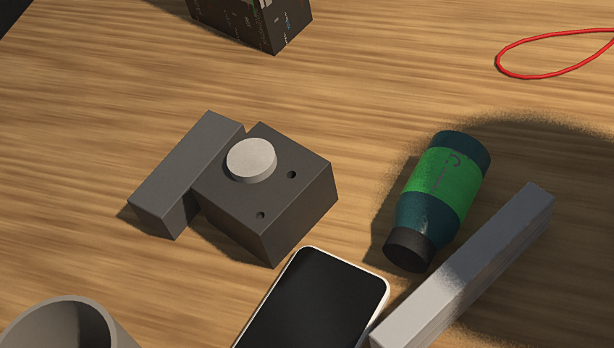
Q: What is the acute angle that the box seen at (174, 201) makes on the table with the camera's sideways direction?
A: About 57 deg.
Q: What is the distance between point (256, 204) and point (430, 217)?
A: About 10.7 centimeters.
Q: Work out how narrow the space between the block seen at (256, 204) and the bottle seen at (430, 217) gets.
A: About 4.5 centimeters.
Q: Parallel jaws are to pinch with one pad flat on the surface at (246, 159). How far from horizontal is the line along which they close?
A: About 90 deg.
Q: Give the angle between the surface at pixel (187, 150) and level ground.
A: About 0 deg.
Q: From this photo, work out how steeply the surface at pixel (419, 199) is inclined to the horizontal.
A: About 10 deg.
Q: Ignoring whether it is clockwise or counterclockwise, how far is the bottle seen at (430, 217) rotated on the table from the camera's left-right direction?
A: About 60 deg.
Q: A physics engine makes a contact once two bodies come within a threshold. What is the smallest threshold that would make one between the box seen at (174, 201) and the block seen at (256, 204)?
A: About 1.1 centimeters.
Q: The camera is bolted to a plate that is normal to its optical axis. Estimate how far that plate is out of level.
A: About 38 deg.
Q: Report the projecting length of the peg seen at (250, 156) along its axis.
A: About 0.7 centimeters.
